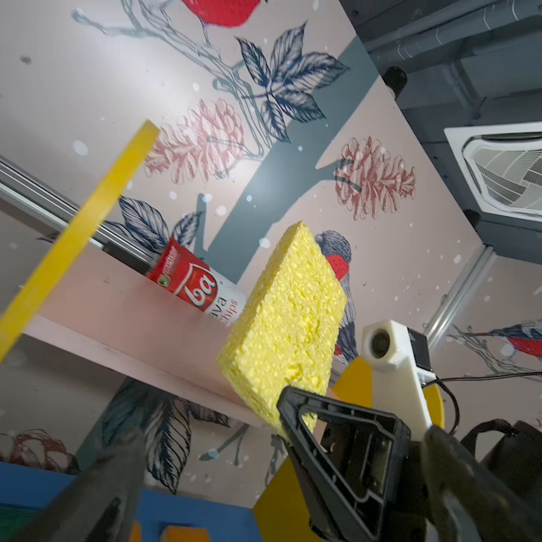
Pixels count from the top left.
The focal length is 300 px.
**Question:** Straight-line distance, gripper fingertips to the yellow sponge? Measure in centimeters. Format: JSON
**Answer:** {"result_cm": 7.9}

